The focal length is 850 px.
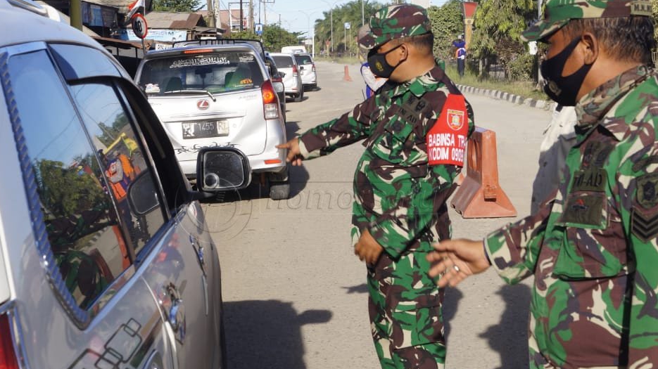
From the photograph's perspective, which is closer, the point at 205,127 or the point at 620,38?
the point at 620,38

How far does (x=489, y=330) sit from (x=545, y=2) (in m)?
3.55

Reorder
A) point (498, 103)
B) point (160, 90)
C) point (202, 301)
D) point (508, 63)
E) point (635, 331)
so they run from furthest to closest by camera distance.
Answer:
point (508, 63), point (498, 103), point (160, 90), point (202, 301), point (635, 331)

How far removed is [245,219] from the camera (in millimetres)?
9365

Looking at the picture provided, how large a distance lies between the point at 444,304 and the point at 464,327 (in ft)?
1.64

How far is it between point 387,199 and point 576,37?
1523mm

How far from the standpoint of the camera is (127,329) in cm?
186

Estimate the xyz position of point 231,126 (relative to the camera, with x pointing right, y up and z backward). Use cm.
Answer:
(-112, 67, -978)

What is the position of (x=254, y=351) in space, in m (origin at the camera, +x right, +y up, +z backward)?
(-0.46, -1.02, -5.19)

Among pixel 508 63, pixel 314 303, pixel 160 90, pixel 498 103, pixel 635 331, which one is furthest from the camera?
pixel 508 63

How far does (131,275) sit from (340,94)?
31068 mm

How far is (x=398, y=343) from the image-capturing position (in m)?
3.64

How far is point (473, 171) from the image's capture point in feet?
31.4

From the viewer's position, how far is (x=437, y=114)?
3509mm

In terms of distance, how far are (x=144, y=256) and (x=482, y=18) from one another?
33706mm

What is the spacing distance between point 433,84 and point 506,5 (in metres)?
31.8

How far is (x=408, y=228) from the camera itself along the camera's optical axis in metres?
3.53

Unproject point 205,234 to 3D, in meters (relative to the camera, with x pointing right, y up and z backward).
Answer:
(-0.54, -0.22, -3.69)

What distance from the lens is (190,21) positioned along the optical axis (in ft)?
137

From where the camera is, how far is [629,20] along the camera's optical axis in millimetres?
2137

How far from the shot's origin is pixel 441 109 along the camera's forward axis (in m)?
3.51

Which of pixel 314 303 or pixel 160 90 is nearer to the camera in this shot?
pixel 314 303
